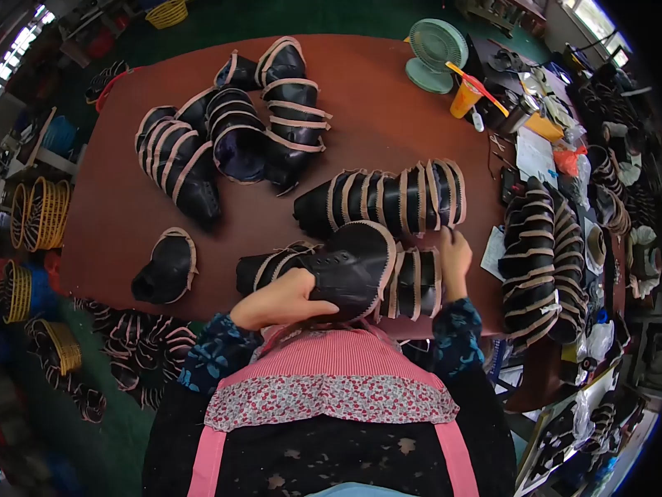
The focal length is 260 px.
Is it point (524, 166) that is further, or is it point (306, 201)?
point (524, 166)

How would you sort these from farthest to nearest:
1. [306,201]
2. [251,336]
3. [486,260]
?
1. [486,260]
2. [306,201]
3. [251,336]

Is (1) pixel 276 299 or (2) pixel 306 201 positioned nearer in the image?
(1) pixel 276 299

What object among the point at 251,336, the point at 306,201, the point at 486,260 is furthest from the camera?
the point at 486,260

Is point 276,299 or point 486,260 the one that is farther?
point 486,260

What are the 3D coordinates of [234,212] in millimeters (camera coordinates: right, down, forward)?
(-276, -108, 695)

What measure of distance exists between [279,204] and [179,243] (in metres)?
0.323

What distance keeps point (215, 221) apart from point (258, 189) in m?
0.159

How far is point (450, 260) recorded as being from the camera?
500 mm

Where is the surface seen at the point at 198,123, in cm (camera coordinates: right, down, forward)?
(-40.6, -40.8, 66.0)

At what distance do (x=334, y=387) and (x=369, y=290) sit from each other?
0.674 ft

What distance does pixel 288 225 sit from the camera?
71.0 cm

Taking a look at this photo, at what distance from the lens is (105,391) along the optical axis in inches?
46.03

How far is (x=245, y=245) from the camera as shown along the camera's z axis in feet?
2.247

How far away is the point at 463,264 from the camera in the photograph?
50.0 centimetres

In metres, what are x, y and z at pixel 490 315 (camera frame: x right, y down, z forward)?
(0.529, 0.207, 0.694)

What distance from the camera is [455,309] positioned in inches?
17.52

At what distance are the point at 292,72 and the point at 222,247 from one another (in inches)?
23.49

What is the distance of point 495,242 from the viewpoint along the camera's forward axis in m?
0.710

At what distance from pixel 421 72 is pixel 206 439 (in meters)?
1.171

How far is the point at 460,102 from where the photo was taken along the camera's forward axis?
71.2 cm

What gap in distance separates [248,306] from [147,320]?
3.965ft

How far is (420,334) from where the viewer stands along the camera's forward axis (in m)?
0.718
